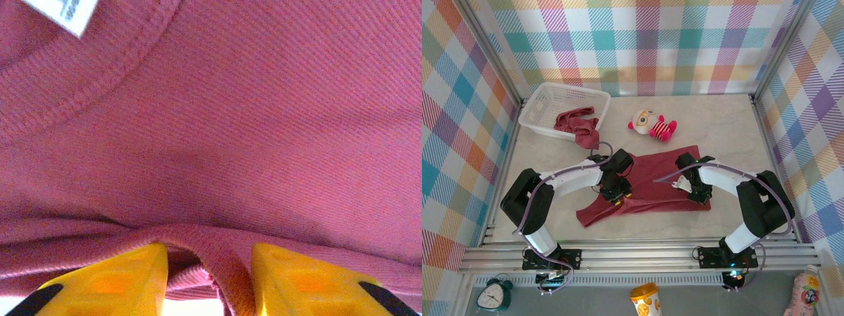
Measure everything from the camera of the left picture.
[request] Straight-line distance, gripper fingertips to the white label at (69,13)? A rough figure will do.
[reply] 0.09 m
